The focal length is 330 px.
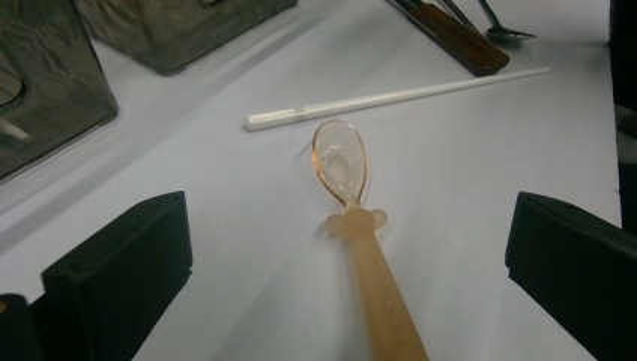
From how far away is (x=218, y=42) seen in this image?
22.6 cm

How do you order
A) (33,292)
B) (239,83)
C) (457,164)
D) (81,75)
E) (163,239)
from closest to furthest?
(163,239), (33,292), (81,75), (457,164), (239,83)

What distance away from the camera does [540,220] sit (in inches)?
3.06

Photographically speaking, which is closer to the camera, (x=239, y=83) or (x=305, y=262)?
(x=305, y=262)

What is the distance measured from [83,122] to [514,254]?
0.196m

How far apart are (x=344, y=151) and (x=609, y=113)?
0.207m

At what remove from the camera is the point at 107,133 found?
172 mm

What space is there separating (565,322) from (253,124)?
0.156 metres

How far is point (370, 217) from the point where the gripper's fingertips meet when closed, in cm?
3.7

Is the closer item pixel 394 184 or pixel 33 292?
pixel 33 292

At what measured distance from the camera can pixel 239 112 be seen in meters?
0.193

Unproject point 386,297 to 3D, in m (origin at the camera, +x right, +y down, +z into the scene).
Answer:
(0.025, 0.043, 0.119)

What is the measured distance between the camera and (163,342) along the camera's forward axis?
11.5 centimetres

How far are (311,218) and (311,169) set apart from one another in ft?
0.101

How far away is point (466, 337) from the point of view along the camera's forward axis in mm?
128

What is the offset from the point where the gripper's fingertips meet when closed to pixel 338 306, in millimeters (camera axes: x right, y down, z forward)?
(-2, 43, 17)

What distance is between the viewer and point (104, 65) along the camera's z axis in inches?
8.10

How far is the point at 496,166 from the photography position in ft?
0.621

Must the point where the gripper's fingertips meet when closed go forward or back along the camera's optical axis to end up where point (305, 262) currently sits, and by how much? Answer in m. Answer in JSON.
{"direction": "forward", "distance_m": 0.027}

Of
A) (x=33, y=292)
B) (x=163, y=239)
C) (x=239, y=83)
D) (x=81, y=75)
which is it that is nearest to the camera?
(x=163, y=239)

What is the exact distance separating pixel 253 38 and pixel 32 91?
14.5 centimetres

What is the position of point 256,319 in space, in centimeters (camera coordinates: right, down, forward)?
(-2.4, 5.3, 12.4)

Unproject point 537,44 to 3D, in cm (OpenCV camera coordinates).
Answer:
(19.7, -12.3, 29.2)

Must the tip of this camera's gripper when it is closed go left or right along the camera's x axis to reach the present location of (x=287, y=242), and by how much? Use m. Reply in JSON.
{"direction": "left", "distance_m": 0.023}

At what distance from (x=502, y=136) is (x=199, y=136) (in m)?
0.185

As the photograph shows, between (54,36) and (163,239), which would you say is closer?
(163,239)

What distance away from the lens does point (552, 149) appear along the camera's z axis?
0.670ft
